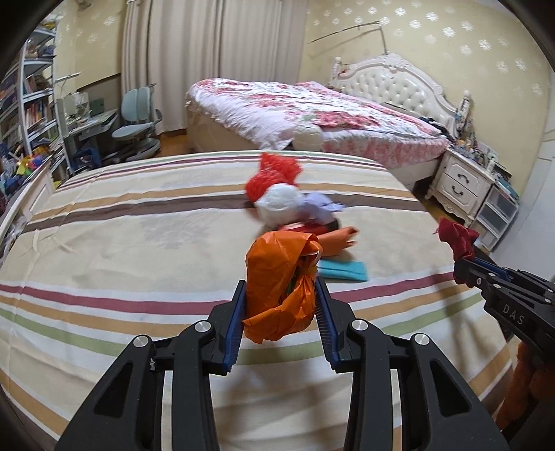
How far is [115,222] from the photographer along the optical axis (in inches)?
8.35

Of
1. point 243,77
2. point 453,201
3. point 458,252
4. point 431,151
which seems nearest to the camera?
point 458,252

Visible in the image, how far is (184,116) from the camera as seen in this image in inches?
86.91

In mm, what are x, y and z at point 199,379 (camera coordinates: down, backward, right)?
(45, -51, -25)

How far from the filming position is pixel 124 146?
1.85 m

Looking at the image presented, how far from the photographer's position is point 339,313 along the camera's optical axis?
0.09 meters

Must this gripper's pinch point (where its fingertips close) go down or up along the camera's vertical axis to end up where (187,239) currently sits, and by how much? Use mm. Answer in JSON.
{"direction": "up", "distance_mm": 28}

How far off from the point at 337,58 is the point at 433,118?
1.60 m

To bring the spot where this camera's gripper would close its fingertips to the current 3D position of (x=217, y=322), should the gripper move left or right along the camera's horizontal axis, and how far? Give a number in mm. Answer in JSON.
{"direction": "left", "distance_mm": 27}

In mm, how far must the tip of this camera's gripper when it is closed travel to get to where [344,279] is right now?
79

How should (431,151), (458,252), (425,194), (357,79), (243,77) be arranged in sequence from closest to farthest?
(458,252) < (431,151) < (425,194) < (357,79) < (243,77)

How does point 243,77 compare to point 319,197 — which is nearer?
point 319,197

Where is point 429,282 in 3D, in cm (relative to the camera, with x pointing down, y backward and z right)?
(5.3, -18.5, 16.1)

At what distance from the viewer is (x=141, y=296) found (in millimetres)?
149

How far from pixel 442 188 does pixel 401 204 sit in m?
1.74

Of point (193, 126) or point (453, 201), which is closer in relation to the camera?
point (453, 201)

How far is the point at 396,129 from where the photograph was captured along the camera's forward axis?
906 millimetres

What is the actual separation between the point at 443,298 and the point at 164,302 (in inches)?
10.55

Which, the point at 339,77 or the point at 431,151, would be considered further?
the point at 339,77

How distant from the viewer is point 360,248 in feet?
0.71

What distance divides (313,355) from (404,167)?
4.206ft

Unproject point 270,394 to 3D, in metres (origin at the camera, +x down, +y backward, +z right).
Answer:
(0.103, -0.108, -0.006)

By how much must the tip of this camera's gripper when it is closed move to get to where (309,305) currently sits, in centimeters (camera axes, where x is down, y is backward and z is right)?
(0.1, 3.1, 1.4)

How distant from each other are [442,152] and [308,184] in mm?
1714

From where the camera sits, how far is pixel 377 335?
0.07m

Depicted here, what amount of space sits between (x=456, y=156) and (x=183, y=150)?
2598 millimetres

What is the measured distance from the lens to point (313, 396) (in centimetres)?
10.8
